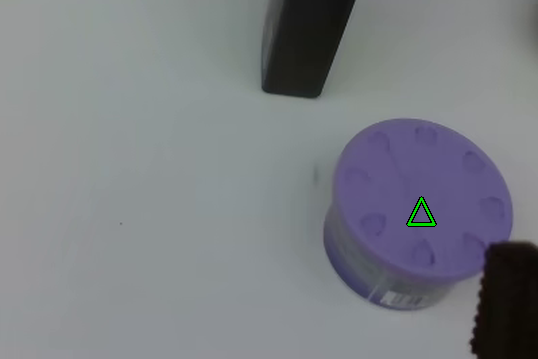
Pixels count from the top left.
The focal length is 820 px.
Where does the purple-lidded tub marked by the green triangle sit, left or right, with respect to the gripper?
Right.
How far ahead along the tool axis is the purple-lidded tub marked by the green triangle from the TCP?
~19.3 centimetres.
